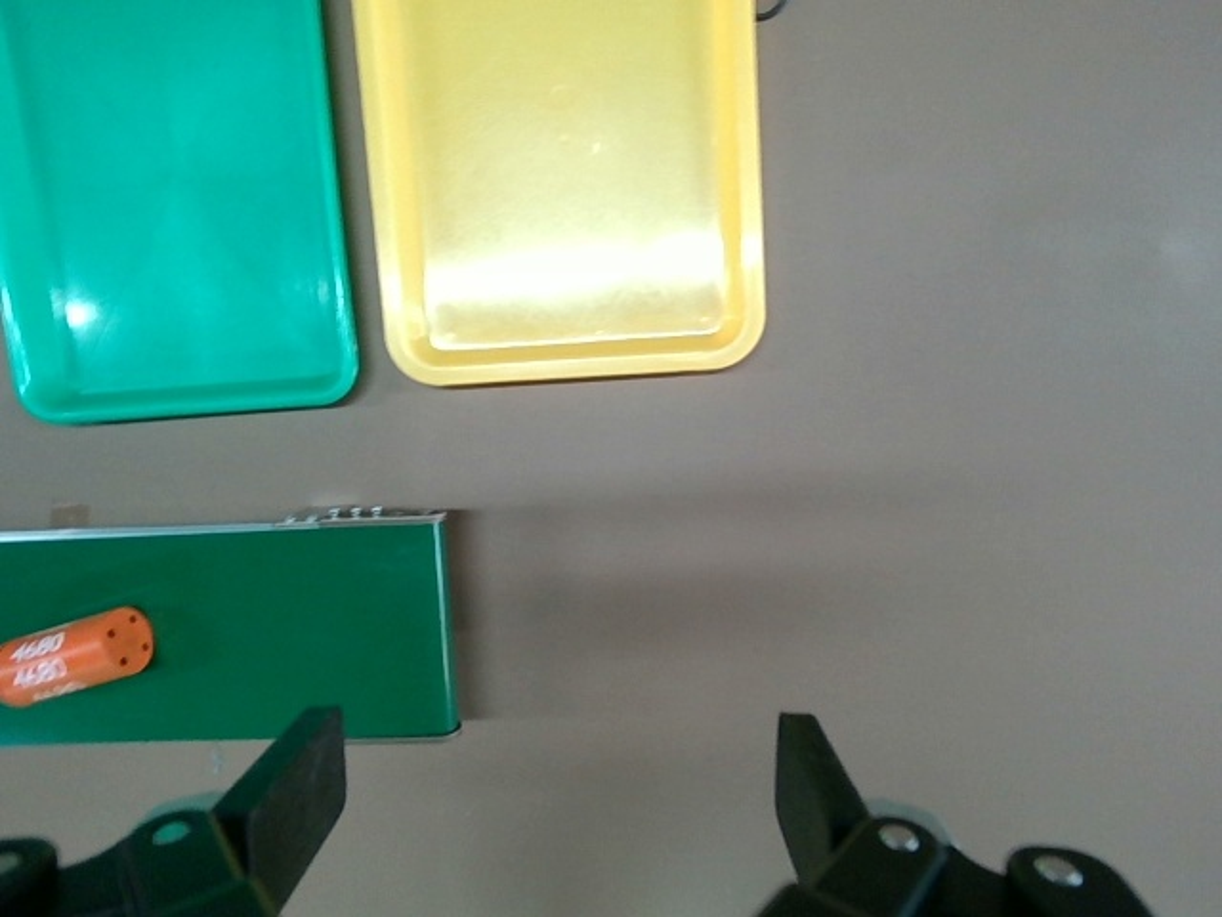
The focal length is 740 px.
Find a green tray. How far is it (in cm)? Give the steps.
Pixel: (277, 619)
Edges: (220, 527), (229, 737)
Size in pixels = √((229 - 220)² + (737 - 527)²) = 210 px
Real size ≈ 15.0 cm
Depth = focal length × real size / size in pixels = 740 × 15.0 / 210 = 52.9 cm
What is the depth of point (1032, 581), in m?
0.552
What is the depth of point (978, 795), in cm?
57.5
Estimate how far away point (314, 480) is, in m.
0.558
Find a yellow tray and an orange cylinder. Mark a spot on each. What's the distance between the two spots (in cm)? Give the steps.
Yellow tray: pixel (562, 144), depth ≈ 52.1 cm
Orange cylinder: pixel (104, 648), depth ≈ 48.3 cm
Difference in the image plane ≈ 45.9 cm
Depth difference = 52.1 - 48.3 = 3.8 cm
Straight-line distance = √(difference in the image plane² + depth difference²) = √(45.9² + 3.8²) = 46.1 cm
